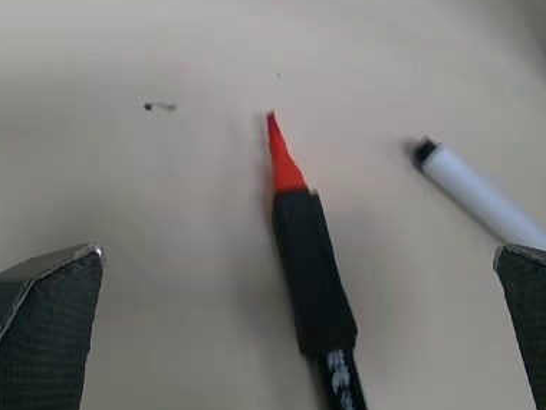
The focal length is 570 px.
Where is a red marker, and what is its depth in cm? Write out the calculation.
Pixel: (316, 299)
Opposite edges: (297, 344), (356, 330)
Size in pixels = sqrt((356 - 297)^2 + (344 - 330)^2) = 61 px
Actual size ≈ 1.4 cm
Depth = focal length * actual size / size in pixels = 570 * 1.4 / 61 = 13.1 cm
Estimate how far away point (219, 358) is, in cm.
13.4
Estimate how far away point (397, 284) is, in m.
0.15
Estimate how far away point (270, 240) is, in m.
0.15
